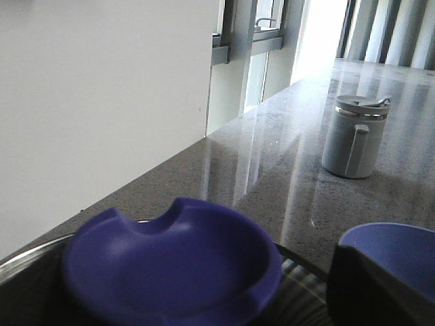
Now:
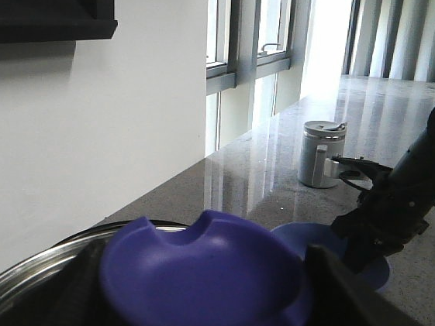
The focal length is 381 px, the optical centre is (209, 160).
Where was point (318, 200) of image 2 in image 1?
[353, 194]
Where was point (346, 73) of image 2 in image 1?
[340, 56]
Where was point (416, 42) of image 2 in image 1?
[416, 26]
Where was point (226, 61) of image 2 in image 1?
[219, 32]
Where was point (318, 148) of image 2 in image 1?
[357, 128]
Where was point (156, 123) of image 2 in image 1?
[152, 86]
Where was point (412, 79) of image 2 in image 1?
[409, 65]
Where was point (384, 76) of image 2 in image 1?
[381, 61]
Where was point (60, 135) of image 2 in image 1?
[15, 87]
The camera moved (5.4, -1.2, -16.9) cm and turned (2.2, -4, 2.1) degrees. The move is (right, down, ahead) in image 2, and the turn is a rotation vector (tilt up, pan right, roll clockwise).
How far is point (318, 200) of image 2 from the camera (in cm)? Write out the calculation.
Same point in image 1: (353, 194)
Lens distortion: small
Corrected for the turn = (353, 194) rotated by (-2.2, 4, -2.1) degrees = (386, 204)
Disparity in x = 386 - 318 = 68 px
Pixels from centre = 386 - 209 = 177 px
Depth = (focal length * move right - pixels from centre * move ahead) / disparity = (381 * 5.4 - 177 * (-16.9)) / 68 = (2057.4 - (-2991.3)) / 68 = 5048.7 / 68 = 74.2 cm
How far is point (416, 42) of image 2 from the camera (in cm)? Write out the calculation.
Same point in image 1: (416, 26)
Lens distortion: small
Corrected for the turn = (416, 26) rotated by (-2.2, 4, -2.1) degrees = (444, 29)
Disparity in x = 444 - 416 = 28 px
Pixels from centre = 444 - 209 = 235 px
Depth = (focal length * move right - pixels from centre * move ahead) / disparity = (381 * 5.4 - 235 * (-16.9)) / 28 = (2057.4 - (-3971.5)) / 28 = 6028.9 / 28 = 215.3 cm
